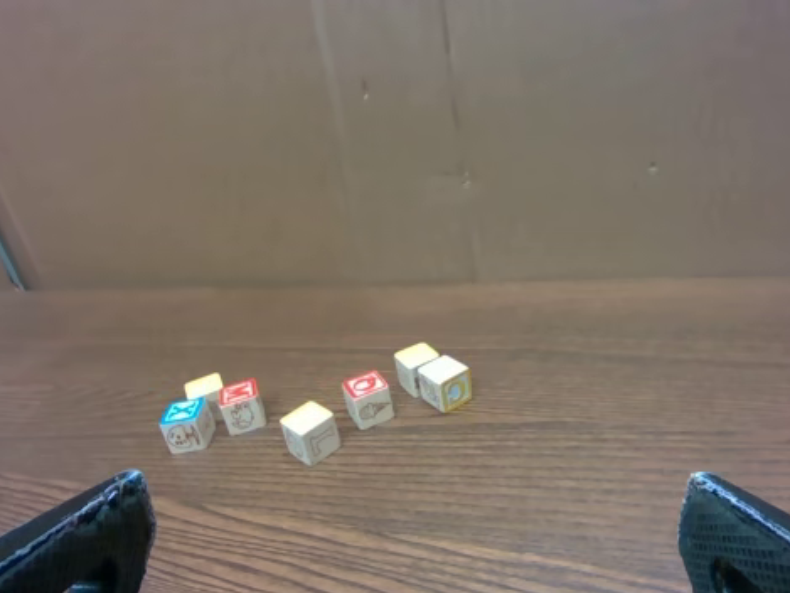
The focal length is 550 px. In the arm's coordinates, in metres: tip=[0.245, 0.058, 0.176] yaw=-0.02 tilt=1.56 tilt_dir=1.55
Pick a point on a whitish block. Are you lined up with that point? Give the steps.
Whitish block: at (187, 423)
Where the gripper would land if lowered straight down: below the picture
Gap right in the picture ≈ -0.204 m
Gap up in the picture ≈ 0.270 m
Picture right, in the arm's axes = (cos(yaw), sin(yaw)) = (cos(-0.02), sin(-0.02)) = (1.000, -0.020)
Picture up, in the arm's axes = (-sin(yaw), cos(yaw)) = (0.020, 1.000)
Move = gap right · picture right + gap up · picture up = -0.204 · (1.000, -0.020) + 0.270 · (0.020, 1.000) = (-0.199, 0.274) m
Goal = tip + move = (0.245, 0.058) + (-0.199, 0.274) = (0.046, 0.332) m
Distance to move = √((-0.199)² + 0.274²) = 0.339 m
Lined up (within 0.02 m)? 0.339 ≥ 0.02, so no
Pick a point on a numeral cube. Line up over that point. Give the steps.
Numeral cube: at (240, 396)
Where the gripper would land if lowered straight down: below the picture
Gap right in the picture ≈ -0.168 m
Gap up in the picture ≈ 0.294 m
Picture right, in the arm's axes = (cos(yaw), sin(yaw)) = (cos(-0.02), sin(-0.02)) = (1.000, -0.020)
Picture up, in the arm's axes = (-sin(yaw), cos(yaw)) = (0.020, 1.000)
Move = gap right · picture right + gap up · picture up = -0.168 · (1.000, -0.020) + 0.294 · (0.020, 1.000) = (-0.162, 0.297) m
Goal = tip + move = (0.245, 0.058) + (-0.162, 0.297) = (0.083, 0.355) m
Distance to move = √((-0.162)² + 0.297²) = 0.338 m
Already lined up (within 0.02 m)? 0.338 ≥ 0.02, so no
